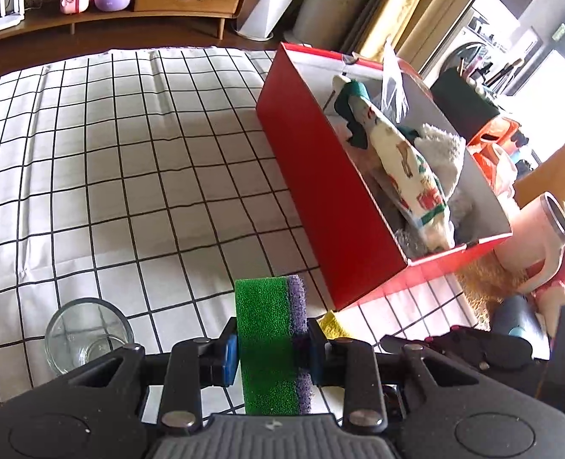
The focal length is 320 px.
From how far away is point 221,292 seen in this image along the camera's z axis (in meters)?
0.256

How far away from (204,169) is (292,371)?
0.248m

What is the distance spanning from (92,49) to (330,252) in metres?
1.444

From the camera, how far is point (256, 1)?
1.272 metres

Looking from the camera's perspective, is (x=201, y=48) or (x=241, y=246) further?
(x=201, y=48)

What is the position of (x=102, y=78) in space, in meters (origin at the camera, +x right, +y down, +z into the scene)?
(-0.237, -0.207, 0.341)

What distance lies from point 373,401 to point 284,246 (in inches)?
9.45

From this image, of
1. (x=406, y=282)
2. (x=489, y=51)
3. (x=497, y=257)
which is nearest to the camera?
(x=406, y=282)

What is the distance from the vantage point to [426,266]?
238mm

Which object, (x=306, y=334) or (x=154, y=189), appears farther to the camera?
(x=154, y=189)

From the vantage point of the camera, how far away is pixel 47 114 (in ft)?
0.927

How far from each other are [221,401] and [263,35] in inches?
68.26

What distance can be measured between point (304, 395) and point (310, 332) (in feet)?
0.090

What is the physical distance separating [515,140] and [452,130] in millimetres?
2357

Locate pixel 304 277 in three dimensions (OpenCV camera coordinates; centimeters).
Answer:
(2.1, 4.4, 29.0)

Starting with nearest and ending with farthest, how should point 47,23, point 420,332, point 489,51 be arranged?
point 420,332, point 47,23, point 489,51

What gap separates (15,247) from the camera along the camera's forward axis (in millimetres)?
204

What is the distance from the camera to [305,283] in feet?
0.944

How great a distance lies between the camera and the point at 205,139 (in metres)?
0.341

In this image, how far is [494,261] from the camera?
1.407 ft

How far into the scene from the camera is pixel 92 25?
1.152 m

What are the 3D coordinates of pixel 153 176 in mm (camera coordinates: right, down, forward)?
(-126, -53, 292)

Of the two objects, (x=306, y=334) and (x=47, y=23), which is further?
(x=47, y=23)
